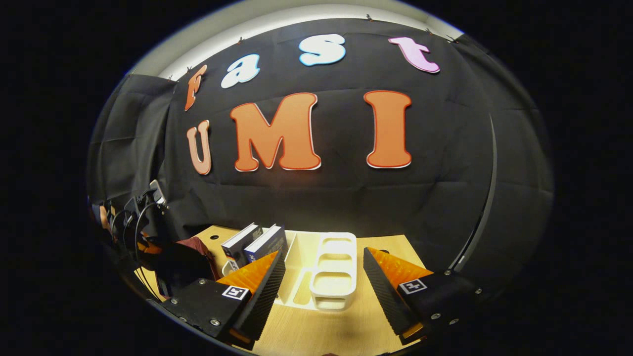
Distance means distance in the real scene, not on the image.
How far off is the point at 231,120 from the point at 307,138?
332 millimetres

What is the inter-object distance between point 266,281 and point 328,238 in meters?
0.355

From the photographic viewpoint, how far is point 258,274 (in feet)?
0.316

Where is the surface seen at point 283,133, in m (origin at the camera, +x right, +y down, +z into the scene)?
(-0.114, -0.186, 0.498)

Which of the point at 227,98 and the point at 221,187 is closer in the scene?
the point at 227,98

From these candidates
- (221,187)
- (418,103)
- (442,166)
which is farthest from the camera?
(221,187)

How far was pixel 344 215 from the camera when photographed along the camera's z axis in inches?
23.83

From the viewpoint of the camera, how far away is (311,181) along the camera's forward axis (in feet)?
1.811

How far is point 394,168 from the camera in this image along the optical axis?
0.492 metres

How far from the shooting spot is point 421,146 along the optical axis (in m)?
0.448

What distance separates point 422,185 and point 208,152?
0.910 m

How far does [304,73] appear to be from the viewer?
0.432 metres

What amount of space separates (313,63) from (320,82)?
11.1cm

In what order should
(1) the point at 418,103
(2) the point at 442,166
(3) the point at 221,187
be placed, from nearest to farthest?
(1) the point at 418,103 → (2) the point at 442,166 → (3) the point at 221,187

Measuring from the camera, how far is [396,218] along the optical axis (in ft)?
1.914

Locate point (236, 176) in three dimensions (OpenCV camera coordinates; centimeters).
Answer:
(-33.8, -2.8, 60.3)

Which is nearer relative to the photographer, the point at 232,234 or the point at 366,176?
the point at 366,176

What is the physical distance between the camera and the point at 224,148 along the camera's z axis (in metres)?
0.566

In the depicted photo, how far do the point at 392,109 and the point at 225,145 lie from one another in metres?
0.637

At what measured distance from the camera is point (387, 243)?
583mm

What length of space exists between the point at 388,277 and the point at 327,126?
0.475m

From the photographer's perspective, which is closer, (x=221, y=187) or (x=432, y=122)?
(x=432, y=122)

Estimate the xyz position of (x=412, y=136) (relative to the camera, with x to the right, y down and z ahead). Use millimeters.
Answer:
(315, -173, 441)
